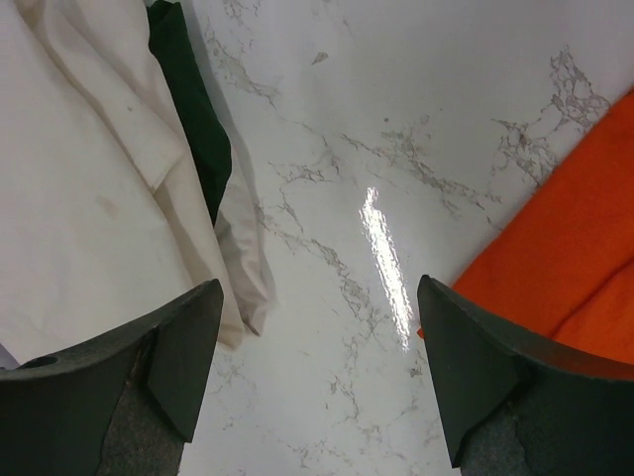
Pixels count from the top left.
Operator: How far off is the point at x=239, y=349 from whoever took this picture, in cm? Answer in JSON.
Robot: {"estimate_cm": 34.9}
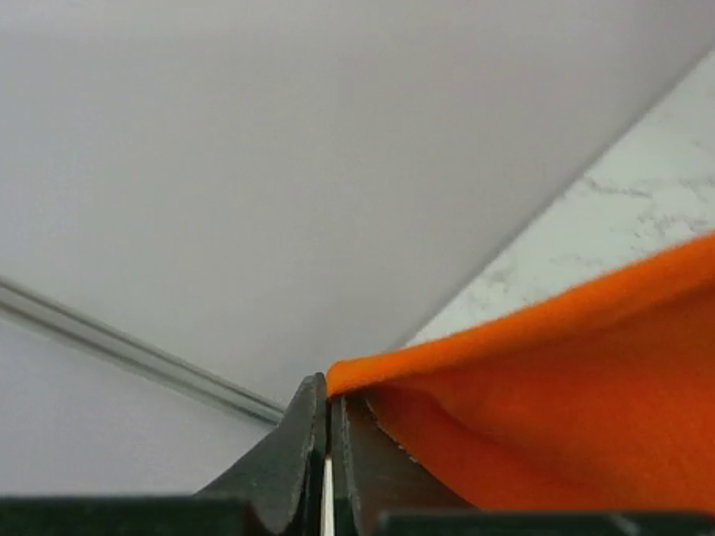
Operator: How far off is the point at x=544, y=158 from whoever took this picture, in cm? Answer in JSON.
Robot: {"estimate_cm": 78.0}
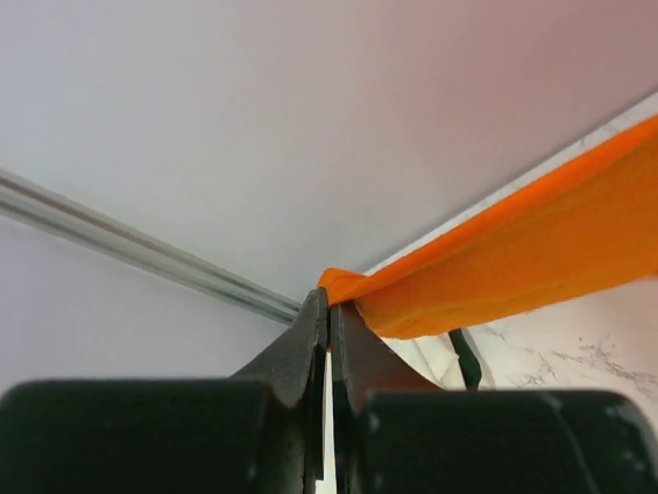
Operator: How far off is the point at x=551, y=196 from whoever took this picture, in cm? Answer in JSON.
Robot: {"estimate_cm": 16.5}
